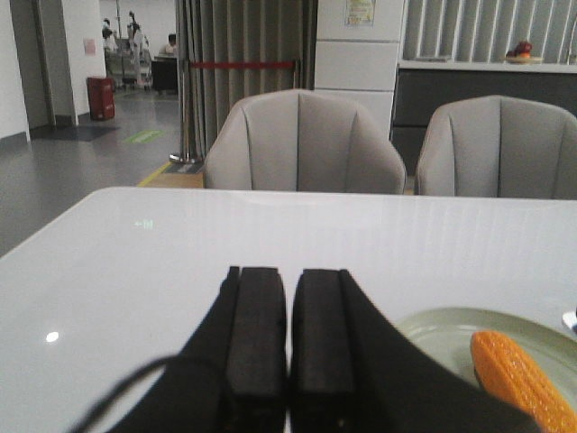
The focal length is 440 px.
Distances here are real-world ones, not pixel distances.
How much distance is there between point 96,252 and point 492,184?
97.1cm

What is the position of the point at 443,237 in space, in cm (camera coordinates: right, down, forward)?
(23.7, 6.4, 68.5)

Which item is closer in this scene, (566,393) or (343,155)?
(566,393)

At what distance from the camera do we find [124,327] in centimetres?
45.3

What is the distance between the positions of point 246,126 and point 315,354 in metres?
1.04

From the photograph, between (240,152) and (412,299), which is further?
(240,152)

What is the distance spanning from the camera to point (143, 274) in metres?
0.56

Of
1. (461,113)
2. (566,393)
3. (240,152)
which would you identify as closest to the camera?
(566,393)

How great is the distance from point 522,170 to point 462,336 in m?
0.85

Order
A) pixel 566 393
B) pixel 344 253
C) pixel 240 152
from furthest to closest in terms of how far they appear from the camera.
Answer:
pixel 240 152 → pixel 344 253 → pixel 566 393

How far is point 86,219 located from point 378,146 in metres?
0.67

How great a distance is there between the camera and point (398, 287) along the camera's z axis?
1.768 ft

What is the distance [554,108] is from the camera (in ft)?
3.73

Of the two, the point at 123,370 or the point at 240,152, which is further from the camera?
the point at 240,152

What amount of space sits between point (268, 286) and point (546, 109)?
1.25m

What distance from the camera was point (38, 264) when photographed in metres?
0.57

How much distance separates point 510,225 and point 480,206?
0.09 m

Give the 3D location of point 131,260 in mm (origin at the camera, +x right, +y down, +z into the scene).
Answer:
(-211, 85, 591)

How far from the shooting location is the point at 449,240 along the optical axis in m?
0.68

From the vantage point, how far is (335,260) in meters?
0.60

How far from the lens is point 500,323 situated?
0.43 m

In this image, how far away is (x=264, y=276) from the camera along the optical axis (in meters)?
0.11

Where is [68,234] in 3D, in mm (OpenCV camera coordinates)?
(-325, 57, 656)
